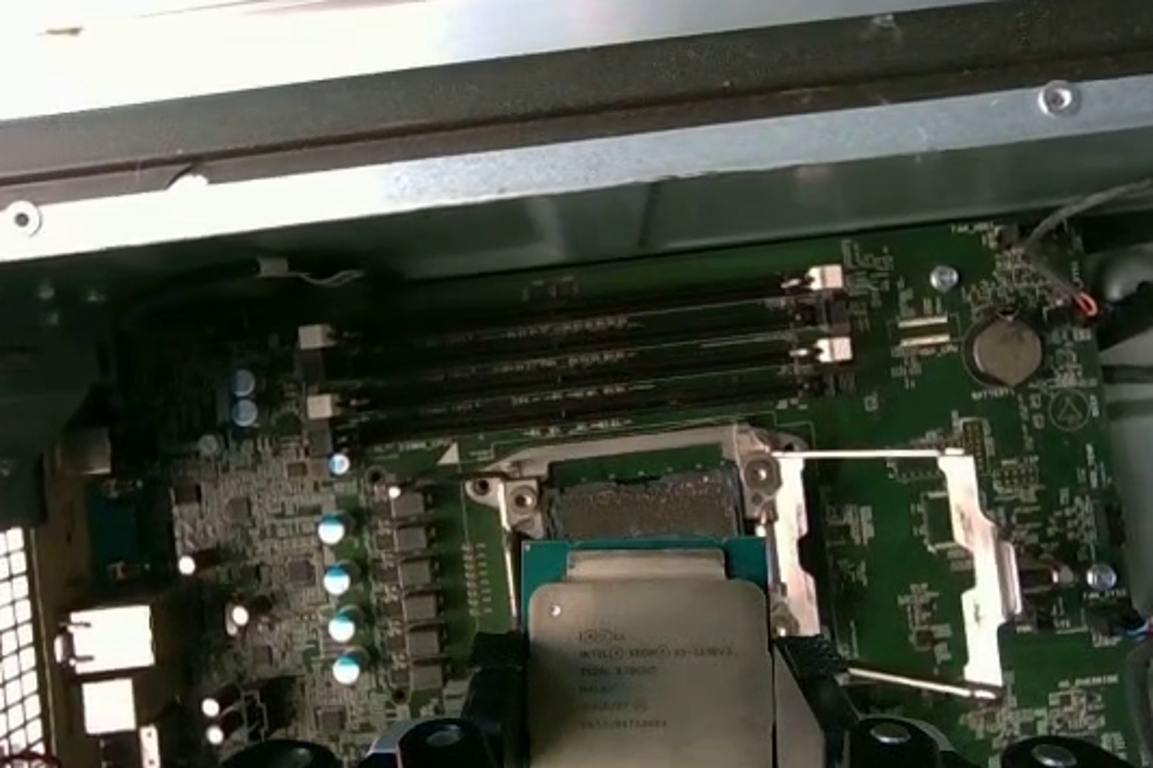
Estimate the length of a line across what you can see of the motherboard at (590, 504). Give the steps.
Physical span ≈ 28.9 cm
Edge pixels: (163, 517), (1110, 489)
Span in pixels = sqrt((1110 - 163)^2 + (517 - 489)^2) = 947 px
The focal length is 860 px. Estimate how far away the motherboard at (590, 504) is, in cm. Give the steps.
Distance from the camera = focal length * physical span / span in pixels = 860 * 28.9 / 947 = 26.2 cm
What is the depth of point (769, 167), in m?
0.11
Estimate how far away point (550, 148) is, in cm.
11.2
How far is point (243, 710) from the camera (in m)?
0.25
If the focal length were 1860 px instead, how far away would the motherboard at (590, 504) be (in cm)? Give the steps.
Distance from the camera = focal length * physical span / span in pixels = 1860 * 28.9 / 947 = 56.8 cm
